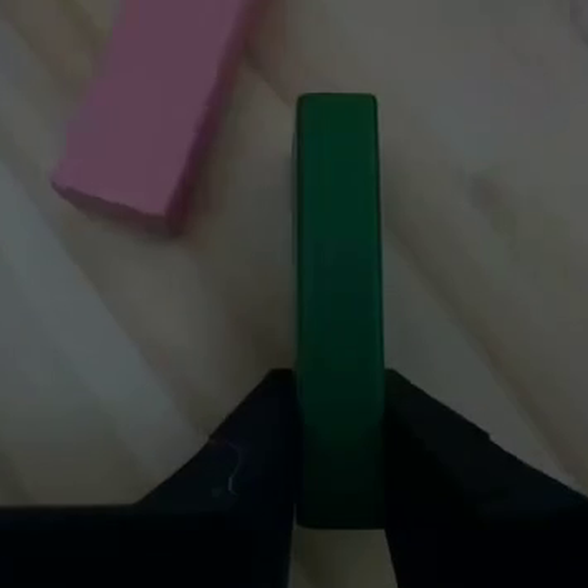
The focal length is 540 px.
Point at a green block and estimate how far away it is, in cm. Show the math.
Location: (338, 209)
Opposite edges: (337, 94), (341, 527)
Apparent span = √((341 - 337)² + (527 - 94)²) = 433 px
Physical span ≈ 6.8 cm
Distance from the camera = focal length · physical span / apparent span = 540 · 6.8 / 433 = 8.5 cm
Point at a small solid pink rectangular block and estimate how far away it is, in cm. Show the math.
Location: (143, 123)
Opposite edges: (96, 78), (217, 120)
Apparent span = √((217 - 96)² + (120 - 78)²) = 128 px
Physical span ≈ 2.4 cm
Distance from the camera = focal length · physical span / apparent span = 540 · 2.4 / 128 = 10.1 cm
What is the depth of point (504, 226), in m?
0.112
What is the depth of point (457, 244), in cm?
11.1
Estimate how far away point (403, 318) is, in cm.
10.8
